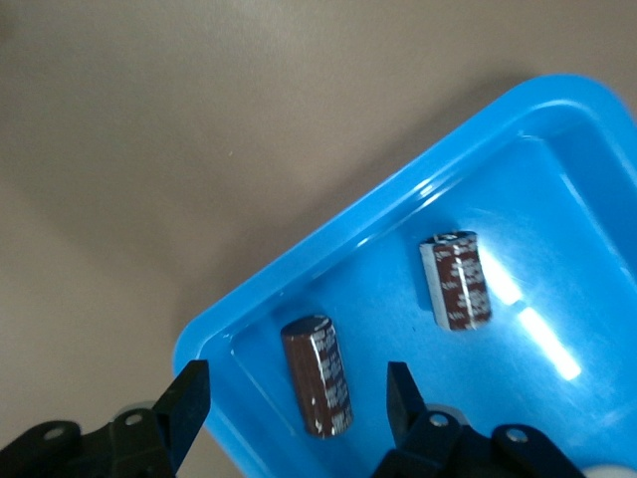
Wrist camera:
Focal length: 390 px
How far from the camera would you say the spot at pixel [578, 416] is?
22.8 cm
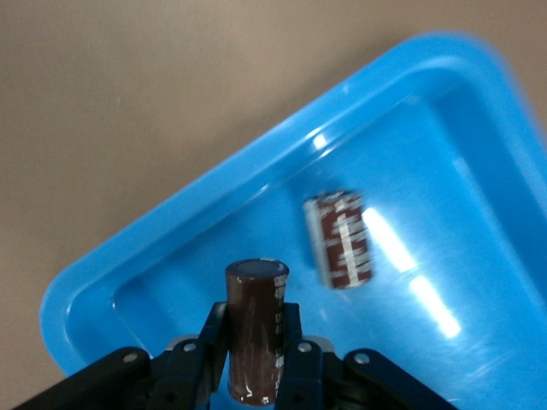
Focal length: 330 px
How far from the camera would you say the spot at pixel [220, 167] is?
15.4 cm
